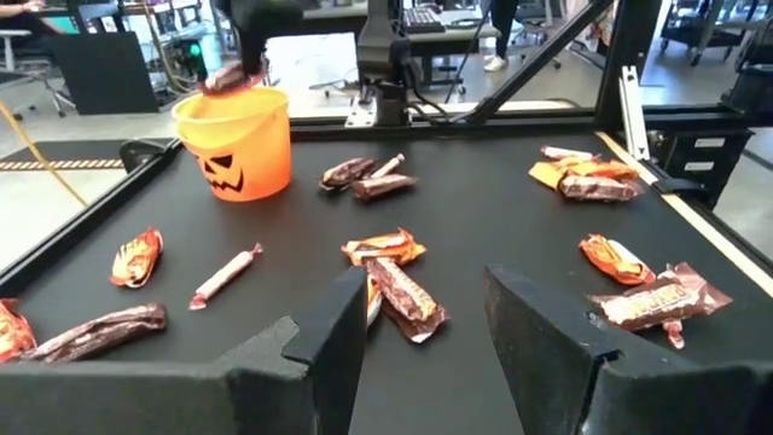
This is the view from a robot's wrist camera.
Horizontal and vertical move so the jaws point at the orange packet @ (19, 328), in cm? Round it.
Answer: 32 cm to the left, 14 cm down
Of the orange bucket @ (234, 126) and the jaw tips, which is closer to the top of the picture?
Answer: the orange bucket @ (234, 126)
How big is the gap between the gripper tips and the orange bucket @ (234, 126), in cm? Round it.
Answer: approx. 41 cm
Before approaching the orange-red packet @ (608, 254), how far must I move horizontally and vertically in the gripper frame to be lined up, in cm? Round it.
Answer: 20 cm to the right, 10 cm down
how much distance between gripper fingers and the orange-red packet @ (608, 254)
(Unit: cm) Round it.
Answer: approx. 33 cm
